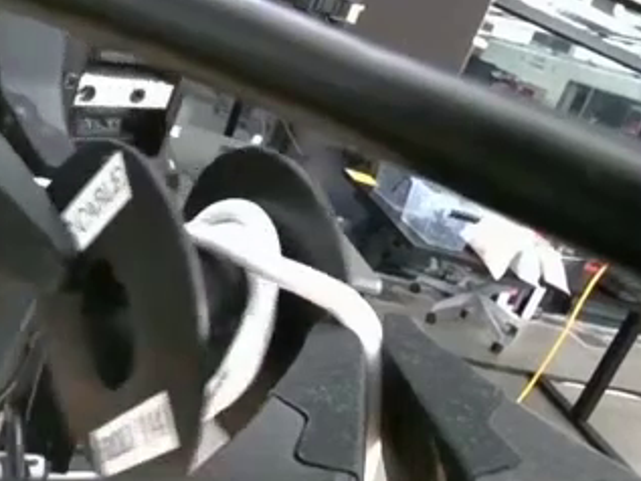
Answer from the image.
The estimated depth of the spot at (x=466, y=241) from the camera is 221.0 cm.
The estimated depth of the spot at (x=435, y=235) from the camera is 224.5 cm.
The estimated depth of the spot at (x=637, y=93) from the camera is 397.9 cm.
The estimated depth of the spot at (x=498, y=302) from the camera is 405.2 cm.
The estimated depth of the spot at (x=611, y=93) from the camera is 395.1 cm.
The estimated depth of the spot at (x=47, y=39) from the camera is 17.8 cm.
